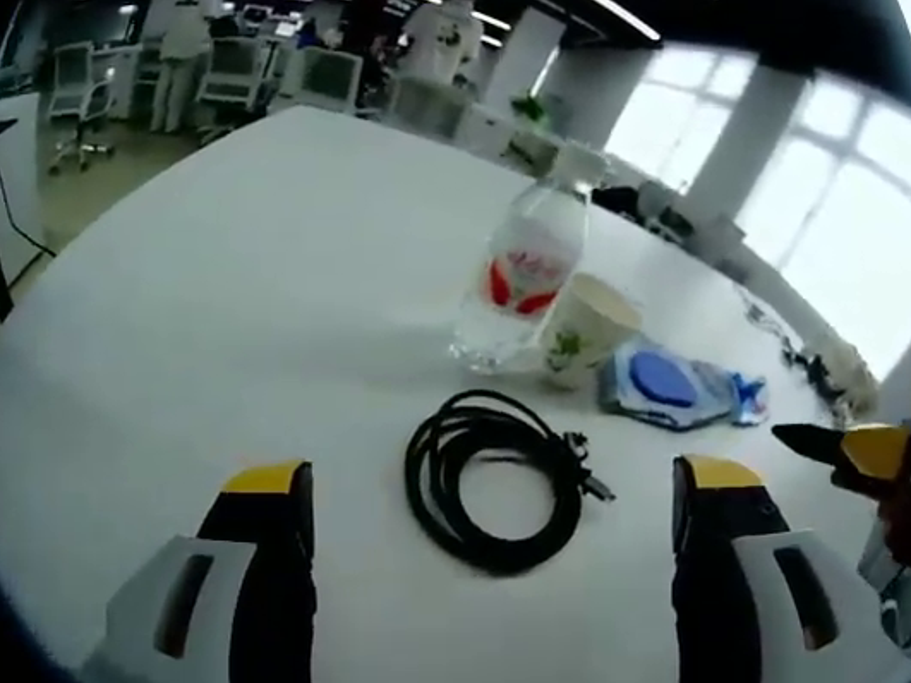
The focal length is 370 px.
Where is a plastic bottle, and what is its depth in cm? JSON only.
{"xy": [536, 247], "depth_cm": 21.4}
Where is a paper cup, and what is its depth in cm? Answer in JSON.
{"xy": [592, 316], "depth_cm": 25.7}
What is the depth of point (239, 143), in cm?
44.2
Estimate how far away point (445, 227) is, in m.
0.47
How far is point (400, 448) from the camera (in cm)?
19.6
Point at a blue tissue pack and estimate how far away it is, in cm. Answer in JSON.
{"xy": [661, 388], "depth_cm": 34.1}
